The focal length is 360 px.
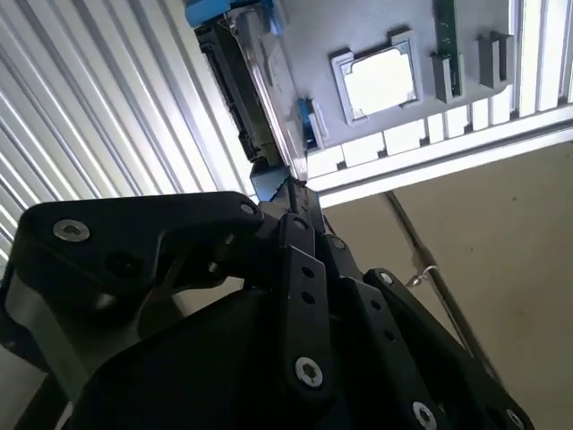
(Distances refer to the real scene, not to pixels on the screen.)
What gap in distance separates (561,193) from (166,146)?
1.38 metres

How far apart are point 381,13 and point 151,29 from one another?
17.6 cm

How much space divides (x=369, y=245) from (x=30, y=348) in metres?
1.35

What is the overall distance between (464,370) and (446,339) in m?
0.01

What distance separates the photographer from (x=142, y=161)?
1.100 ft

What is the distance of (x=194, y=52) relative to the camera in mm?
283

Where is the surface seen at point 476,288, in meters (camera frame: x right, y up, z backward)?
(0.796, -0.310, -1.463)

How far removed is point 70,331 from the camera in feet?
0.21

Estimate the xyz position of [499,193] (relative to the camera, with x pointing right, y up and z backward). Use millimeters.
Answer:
(738, 70, -1213)

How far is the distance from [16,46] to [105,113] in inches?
3.09

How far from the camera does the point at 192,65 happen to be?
0.947 ft

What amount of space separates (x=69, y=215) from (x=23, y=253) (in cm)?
1.1

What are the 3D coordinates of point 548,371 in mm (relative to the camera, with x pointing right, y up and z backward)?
(1137, -682, -1516)

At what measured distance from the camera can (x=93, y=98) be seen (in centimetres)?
30.3

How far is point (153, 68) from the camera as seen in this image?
29.0 centimetres

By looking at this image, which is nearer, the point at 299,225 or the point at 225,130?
the point at 299,225

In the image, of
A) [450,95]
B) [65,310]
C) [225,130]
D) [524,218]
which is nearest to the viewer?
[65,310]

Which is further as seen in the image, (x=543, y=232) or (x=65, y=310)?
(x=543, y=232)

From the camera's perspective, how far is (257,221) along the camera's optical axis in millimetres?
110

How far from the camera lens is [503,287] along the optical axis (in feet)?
4.74

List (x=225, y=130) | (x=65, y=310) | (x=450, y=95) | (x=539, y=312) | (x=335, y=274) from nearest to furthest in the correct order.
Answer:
1. (x=65, y=310)
2. (x=335, y=274)
3. (x=450, y=95)
4. (x=225, y=130)
5. (x=539, y=312)

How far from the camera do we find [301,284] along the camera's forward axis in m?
0.09

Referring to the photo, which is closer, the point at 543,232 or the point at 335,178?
the point at 335,178
